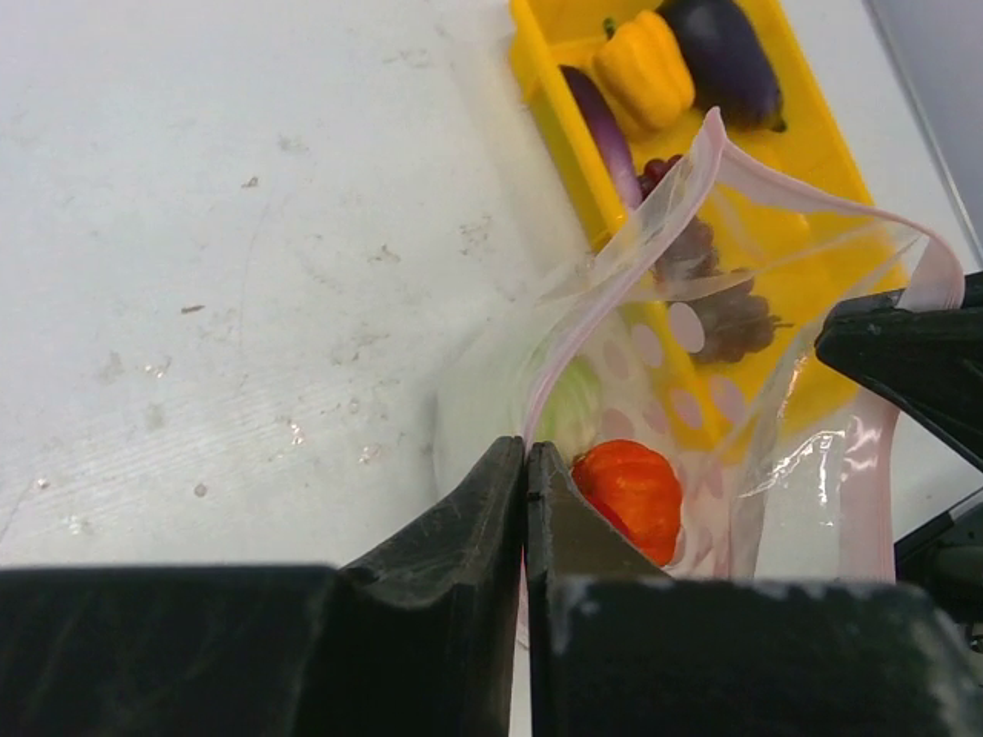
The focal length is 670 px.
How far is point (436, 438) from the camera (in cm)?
43.4
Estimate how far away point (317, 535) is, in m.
0.402
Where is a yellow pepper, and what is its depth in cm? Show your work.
Location: (645, 69)
Edges: (608, 102), (680, 54)
Apparent size = sqrt((680 - 608)^2 + (102 - 54)^2) = 87 px
Physical size ≈ 6.3 cm
Depth = focal length * physical size / apparent size = 670 * 6.3 / 87 = 48.5 cm
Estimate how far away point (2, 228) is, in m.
0.374
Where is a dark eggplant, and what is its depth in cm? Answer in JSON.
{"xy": [725, 57], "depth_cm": 52.5}
